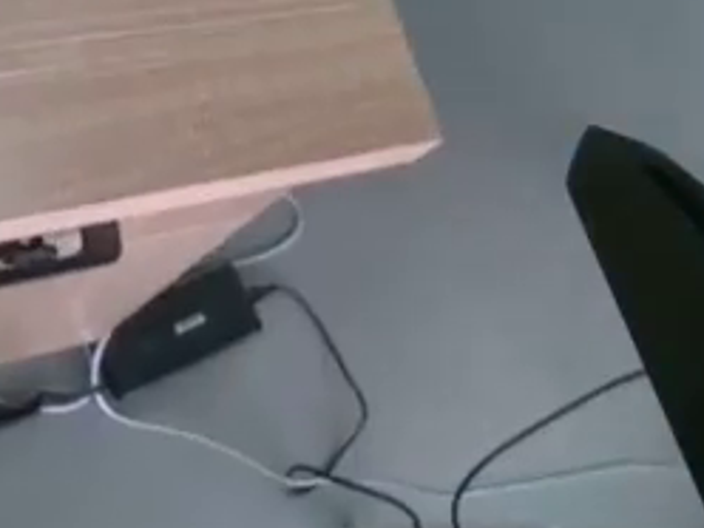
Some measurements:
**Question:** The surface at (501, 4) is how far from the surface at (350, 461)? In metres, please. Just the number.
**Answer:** 0.809

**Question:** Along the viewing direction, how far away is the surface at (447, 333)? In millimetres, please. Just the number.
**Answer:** 1427

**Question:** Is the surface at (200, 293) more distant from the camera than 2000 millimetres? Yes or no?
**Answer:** no

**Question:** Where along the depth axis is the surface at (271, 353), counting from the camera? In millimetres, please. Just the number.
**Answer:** 1268

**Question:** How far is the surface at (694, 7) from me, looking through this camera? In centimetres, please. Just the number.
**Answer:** 181.8

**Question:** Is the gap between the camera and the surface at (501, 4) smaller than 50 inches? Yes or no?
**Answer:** no

